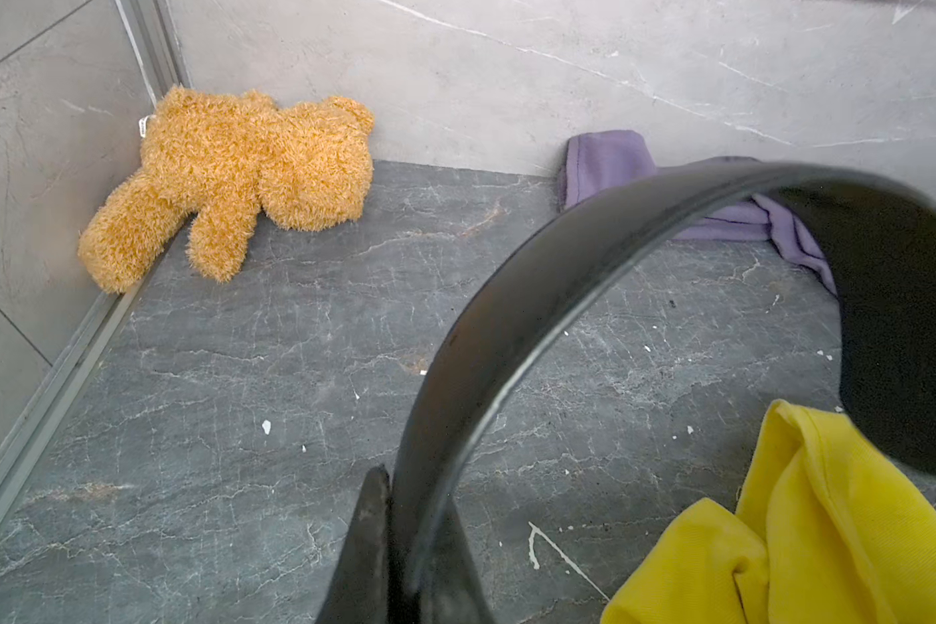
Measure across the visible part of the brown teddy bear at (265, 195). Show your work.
Real span ≈ 23.7 cm
Edge pixels: (117, 188), (363, 201)
Span in pixels = sqrt((363 - 117)^2 + (201 - 188)^2) = 246 px
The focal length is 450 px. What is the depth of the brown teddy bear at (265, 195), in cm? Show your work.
Distance = focal length * real span / span in pixels = 450 * 23.7 / 246 = 43.4 cm
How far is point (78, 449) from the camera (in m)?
0.326
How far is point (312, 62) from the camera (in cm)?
50.7
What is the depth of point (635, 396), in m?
0.368
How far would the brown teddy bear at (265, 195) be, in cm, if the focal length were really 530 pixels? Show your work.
Distance = focal length * real span / span in pixels = 530 * 23.7 / 246 = 51.1 cm
